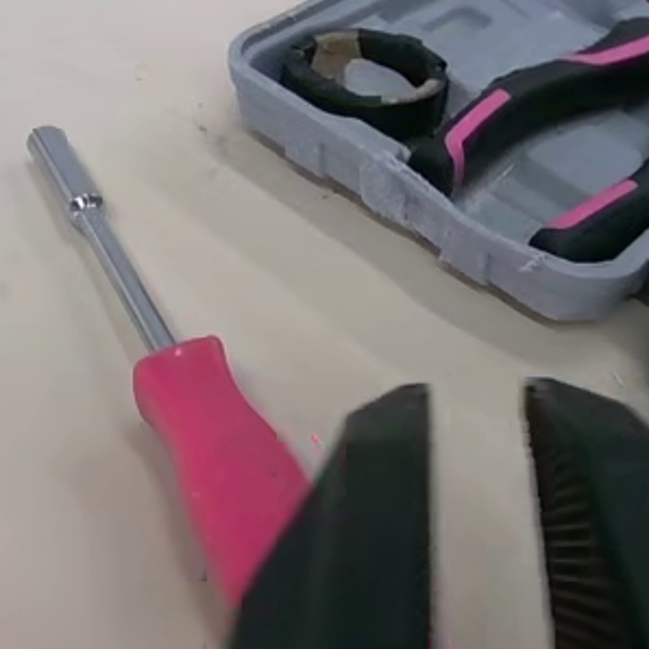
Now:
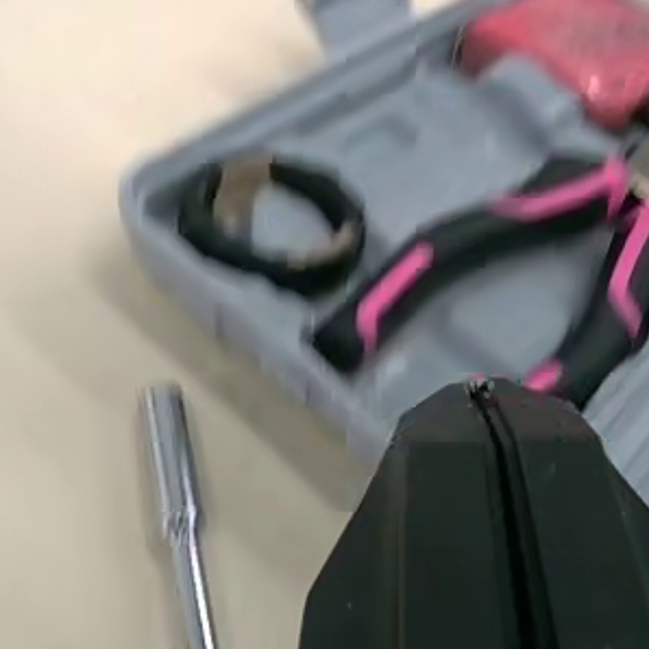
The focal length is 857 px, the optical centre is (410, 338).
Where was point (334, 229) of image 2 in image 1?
[419, 83]
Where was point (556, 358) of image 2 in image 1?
[630, 179]
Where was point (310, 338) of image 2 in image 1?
[405, 160]
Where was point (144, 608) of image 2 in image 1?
[271, 378]
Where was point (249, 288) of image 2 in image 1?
[347, 124]
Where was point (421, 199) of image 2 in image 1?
[498, 60]
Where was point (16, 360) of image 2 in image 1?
[147, 196]
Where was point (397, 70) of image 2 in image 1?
out of view
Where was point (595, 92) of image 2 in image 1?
out of view
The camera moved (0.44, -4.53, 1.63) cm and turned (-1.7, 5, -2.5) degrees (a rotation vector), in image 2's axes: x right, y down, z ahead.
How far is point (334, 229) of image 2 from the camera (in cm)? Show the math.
In image 1: (419, 83)
Lens distortion: small
Without the rotation = (419, 83) rotated by (1.7, -5, 2.5) degrees = (356, 53)
Parallax in y = 53 - 229 = -176 px
Pixels from centre = 53 - 338 = -285 px
Depth = (focal length * move down - pixels from centre * move ahead) / parallax = (857 * (-4.53) - (-285) * 1.63) / (-176) = (-3882.21 - (-464.55)) / (-176) = -3417.66 / (-176) = 19.4 cm
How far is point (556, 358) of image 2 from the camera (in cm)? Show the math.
In image 1: (630, 179)
Lens distortion: small
Without the rotation = (630, 179) rotated by (1.7, -5, 2.5) degrees = (560, 164)
Parallax in y = 164 - 358 = -194 px
Pixels from centre = 164 - 338 = -174 px
Depth = (focal length * move down - pixels from centre * move ahead) / parallax = (857 * (-4.53) - (-174) * 1.63) / (-194) = (-3882.21 - (-283.62)) / (-194) = -3598.59 / (-194) = 18.5 cm
